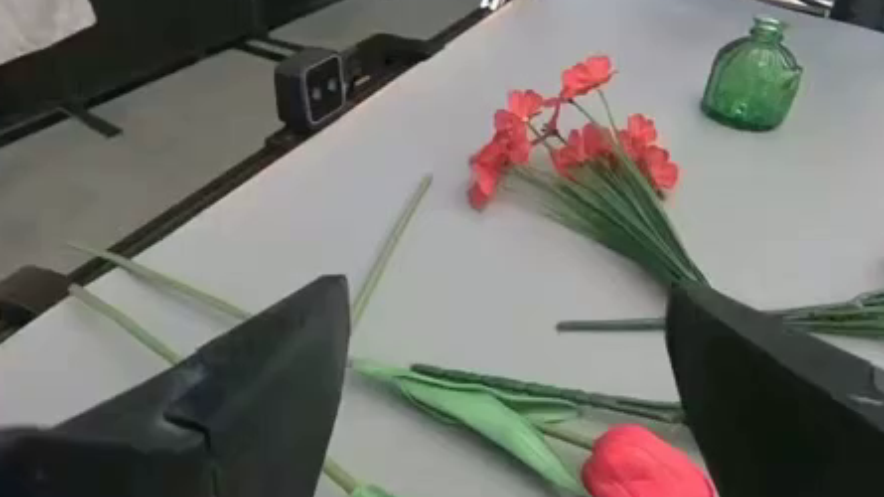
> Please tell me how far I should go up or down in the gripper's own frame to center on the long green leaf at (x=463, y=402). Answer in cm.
12.2 cm down.
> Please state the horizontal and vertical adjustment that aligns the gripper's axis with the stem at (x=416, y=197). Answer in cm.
3.4 cm to the left, 9.0 cm down.
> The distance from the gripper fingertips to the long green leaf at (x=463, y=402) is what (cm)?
Around 17.4 cm.
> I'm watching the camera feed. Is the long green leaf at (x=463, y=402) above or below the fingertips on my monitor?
Below.
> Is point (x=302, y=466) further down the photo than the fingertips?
Yes.
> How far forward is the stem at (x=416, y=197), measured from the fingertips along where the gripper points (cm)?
Around 27.6 cm.
